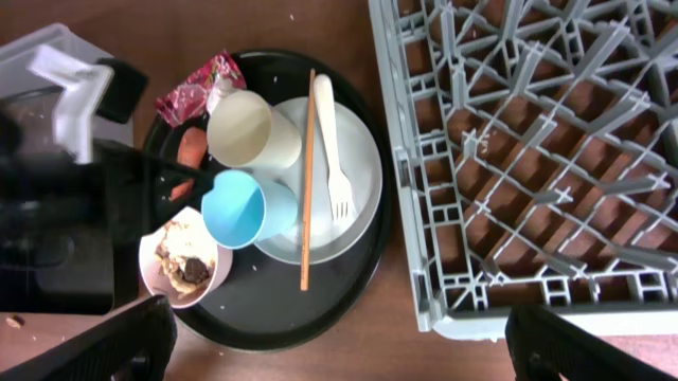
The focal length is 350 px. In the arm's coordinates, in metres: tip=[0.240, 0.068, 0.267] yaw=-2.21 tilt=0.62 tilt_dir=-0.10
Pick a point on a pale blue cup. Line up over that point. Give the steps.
Pale blue cup: at (250, 207)
Where the gripper would land: (417, 255)
Gap right in the picture ≈ -0.178 m
Gap up in the picture ≈ 0.040 m
Picture right, in the arm's axes = (cos(yaw), sin(yaw)) = (cos(-2.21), sin(-2.21)) = (-0.597, -0.803)
Picture up, in the arm's axes = (-sin(yaw), cos(yaw)) = (0.803, -0.597)
Move = gap right × picture right + gap up × picture up = -0.178 × (-0.597, -0.803) + 0.040 × (0.803, -0.597) = (0.138, 0.119) m
New position = tip + move = (0.240, 0.068) + (0.138, 0.119) = (0.378, 0.187) m
Distance to move = √(0.138² + 0.119²) = 0.182 m
Already lined up (within 0.02 m)? 0.182 ≥ 0.02, so no
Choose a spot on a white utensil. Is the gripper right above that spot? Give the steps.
White utensil: at (337, 181)
Where the gripper would land: (417, 255)
Gap right in the picture ≈ -0.099 m
Gap up in the picture ≈ 0.071 m
Picture right, in the arm's axes = (cos(yaw), sin(yaw)) = (cos(-2.21), sin(-2.21)) = (-0.597, -0.803)
Picture up, in the arm's axes = (-sin(yaw), cos(yaw)) = (0.803, -0.597)
Move = gap right × picture right + gap up × picture up = -0.099 × (-0.597, -0.803) + 0.071 × (0.803, -0.597) = (0.116, 0.037) m
New position = tip + move = (0.240, 0.068) + (0.116, 0.037) = (0.356, 0.105) m
Distance to move = √(0.116² + 0.037²) = 0.122 m
Lined up (within 0.02 m)? 0.122 ≥ 0.02, so no
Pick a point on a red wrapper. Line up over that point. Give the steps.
Red wrapper: at (180, 106)
Where the gripper would land: (417, 255)
Gap right in the picture ≈ -0.319 m
Gap up in the picture ≈ 0.180 m
Picture right, in the arm's axes = (cos(yaw), sin(yaw)) = (cos(-2.21), sin(-2.21)) = (-0.597, -0.803)
Picture up, in the arm's axes = (-sin(yaw), cos(yaw)) = (0.803, -0.597)
Move = gap right × picture right + gap up × picture up = -0.319 × (-0.597, -0.803) + 0.180 × (0.803, -0.597) = (0.335, 0.149) m
New position = tip + move = (0.240, 0.068) + (0.335, 0.149) = (0.575, 0.217) m
Distance to move = √(0.335² + 0.149²) = 0.367 m
Already lined up (within 0.02 m)? 0.367 ≥ 0.02, so no
